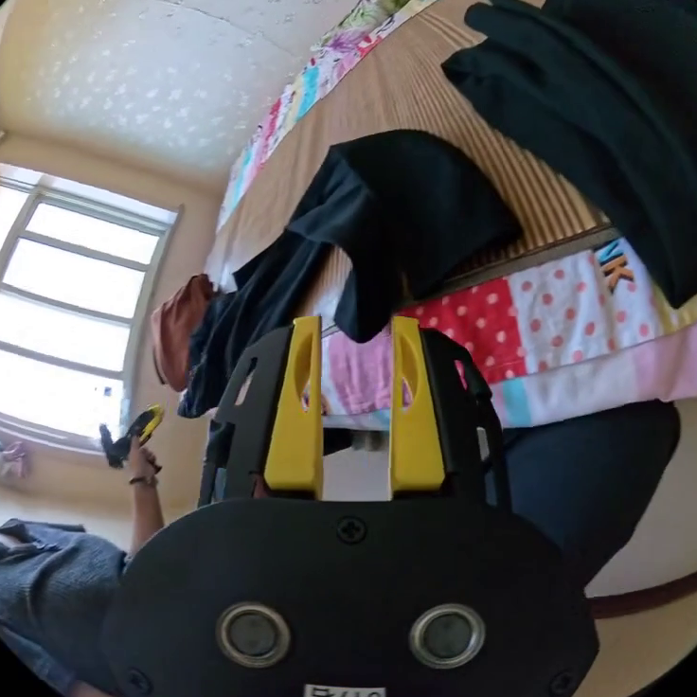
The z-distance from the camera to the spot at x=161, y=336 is 82 cm.
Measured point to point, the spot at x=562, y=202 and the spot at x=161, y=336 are 108 cm apart.
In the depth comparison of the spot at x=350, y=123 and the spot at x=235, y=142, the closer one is the spot at x=350, y=123.
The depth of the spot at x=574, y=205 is 14 cm.
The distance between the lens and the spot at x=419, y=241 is 23 cm.
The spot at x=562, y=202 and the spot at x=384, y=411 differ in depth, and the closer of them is the spot at x=562, y=202.
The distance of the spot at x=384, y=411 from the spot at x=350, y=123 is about 55 cm.
